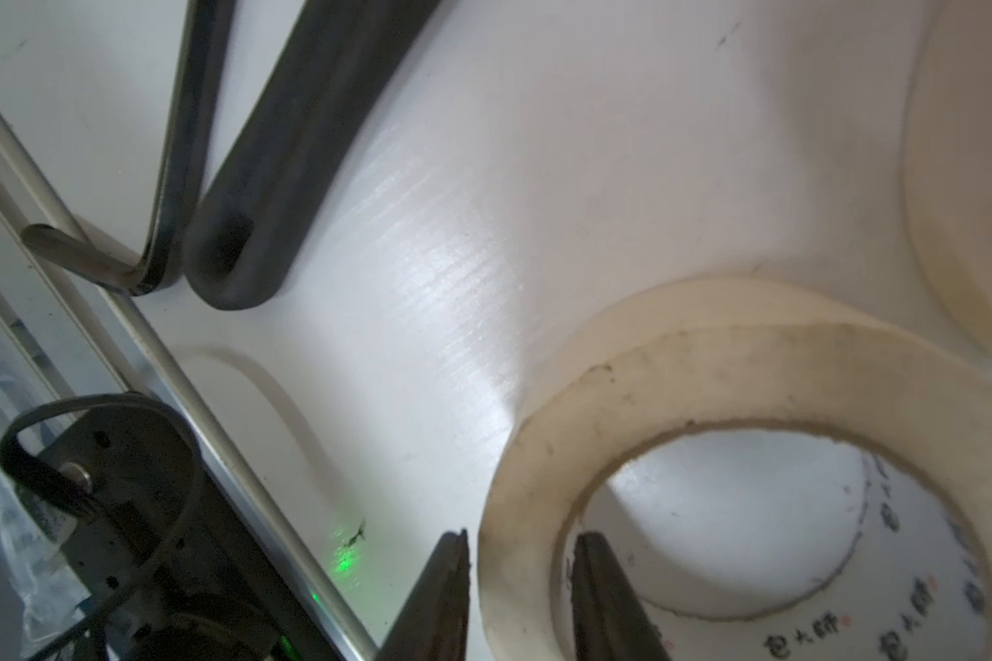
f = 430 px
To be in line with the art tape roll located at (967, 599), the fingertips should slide 8.3 cm to the right.
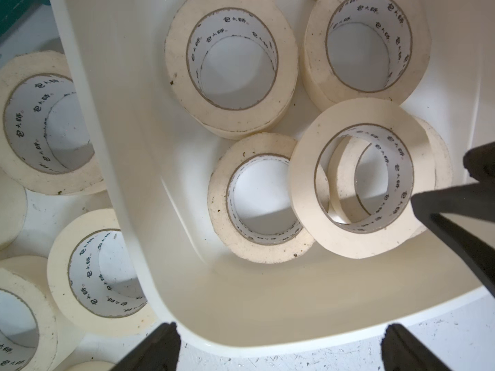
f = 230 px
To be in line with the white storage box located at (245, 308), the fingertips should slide 3.2 cm to the left.
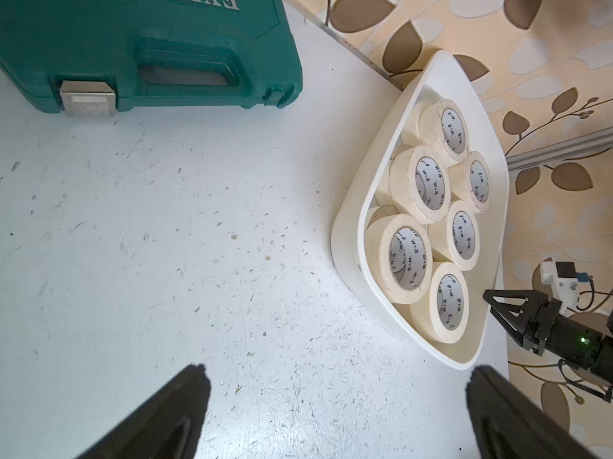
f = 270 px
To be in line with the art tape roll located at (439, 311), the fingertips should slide 14.7 cm to the right.
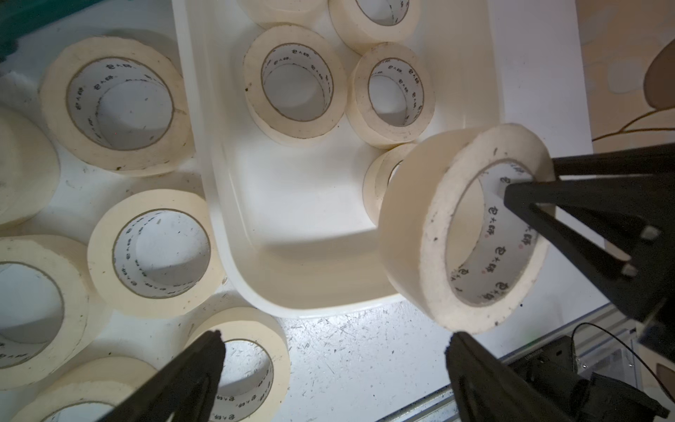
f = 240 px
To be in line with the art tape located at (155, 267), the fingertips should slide 19.3 cm to the left.
